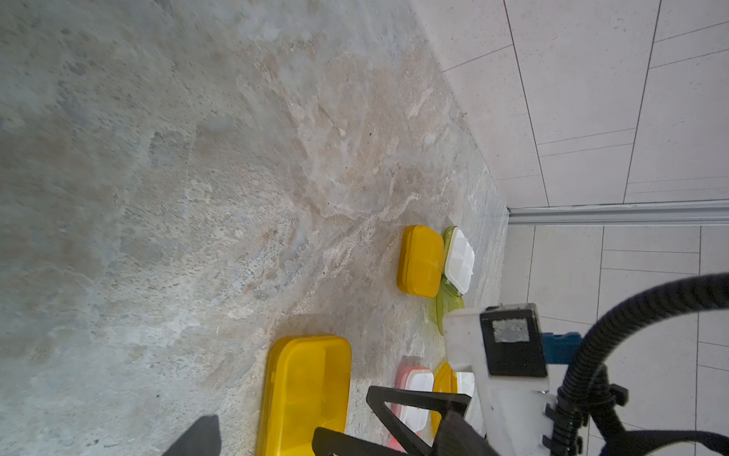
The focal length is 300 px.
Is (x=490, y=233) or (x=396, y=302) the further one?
(x=490, y=233)

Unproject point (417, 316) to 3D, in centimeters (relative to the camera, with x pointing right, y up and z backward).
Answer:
(6.1, -9.9, -35.6)

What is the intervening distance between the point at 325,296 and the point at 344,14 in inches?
7.99

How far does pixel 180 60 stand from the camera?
141 mm

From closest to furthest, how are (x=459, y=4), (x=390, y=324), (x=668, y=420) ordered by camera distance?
(x=390, y=324) < (x=459, y=4) < (x=668, y=420)

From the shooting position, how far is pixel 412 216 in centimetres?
34.5

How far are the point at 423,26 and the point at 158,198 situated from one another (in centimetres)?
36.3

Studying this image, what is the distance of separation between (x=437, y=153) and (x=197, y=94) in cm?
30.3

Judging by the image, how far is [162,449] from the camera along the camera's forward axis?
127 mm

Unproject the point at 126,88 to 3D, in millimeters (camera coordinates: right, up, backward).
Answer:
(-102, 56, -122)

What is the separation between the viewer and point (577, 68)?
407 mm

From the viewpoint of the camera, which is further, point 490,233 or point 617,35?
point 490,233

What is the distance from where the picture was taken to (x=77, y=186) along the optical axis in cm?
10.7

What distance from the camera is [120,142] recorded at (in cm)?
11.9

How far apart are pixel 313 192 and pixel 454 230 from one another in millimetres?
254

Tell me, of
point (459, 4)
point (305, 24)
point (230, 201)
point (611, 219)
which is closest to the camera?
point (230, 201)

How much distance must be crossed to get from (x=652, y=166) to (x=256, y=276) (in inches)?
25.29

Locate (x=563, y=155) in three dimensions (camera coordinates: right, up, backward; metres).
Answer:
(0.328, 0.109, -0.558)

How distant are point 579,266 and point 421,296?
0.500 meters

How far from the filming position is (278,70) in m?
0.190

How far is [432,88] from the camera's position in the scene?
0.376 metres

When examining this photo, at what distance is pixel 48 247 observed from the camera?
0.325ft

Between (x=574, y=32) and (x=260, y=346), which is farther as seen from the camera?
(x=574, y=32)
